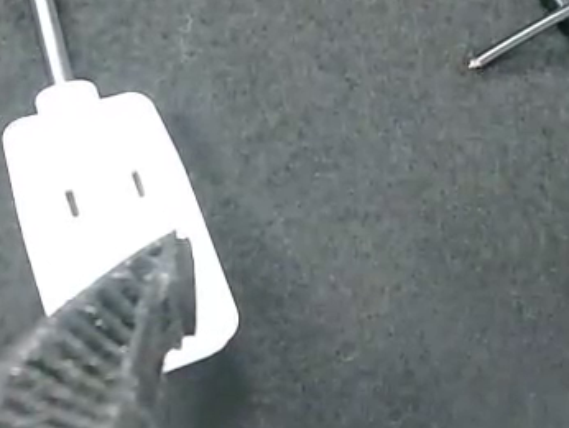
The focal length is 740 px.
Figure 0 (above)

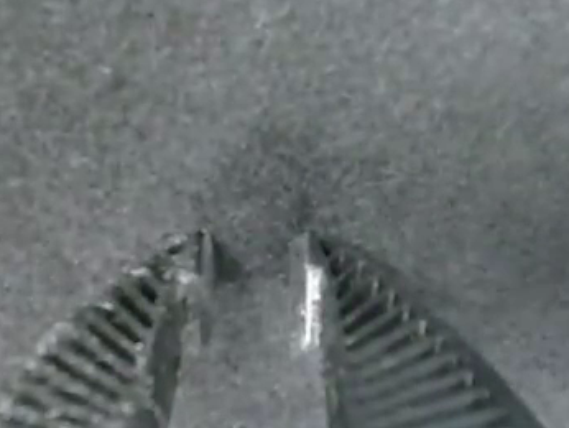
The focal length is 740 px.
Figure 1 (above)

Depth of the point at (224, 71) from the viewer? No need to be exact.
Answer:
approximately 103 mm
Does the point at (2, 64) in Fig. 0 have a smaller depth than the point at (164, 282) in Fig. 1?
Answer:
no
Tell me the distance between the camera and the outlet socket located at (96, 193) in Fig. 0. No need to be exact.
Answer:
approximately 126 mm
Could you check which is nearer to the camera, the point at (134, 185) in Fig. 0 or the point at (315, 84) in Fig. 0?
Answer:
the point at (134, 185) in Fig. 0
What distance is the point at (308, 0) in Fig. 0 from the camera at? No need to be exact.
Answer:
approximately 169 mm
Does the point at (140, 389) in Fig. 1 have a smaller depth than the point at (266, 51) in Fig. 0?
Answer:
yes
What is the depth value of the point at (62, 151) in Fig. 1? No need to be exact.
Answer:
approximately 109 mm
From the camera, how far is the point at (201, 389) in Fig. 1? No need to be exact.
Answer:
approximately 130 mm
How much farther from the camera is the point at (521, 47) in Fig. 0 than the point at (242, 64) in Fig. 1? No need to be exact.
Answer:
81 mm
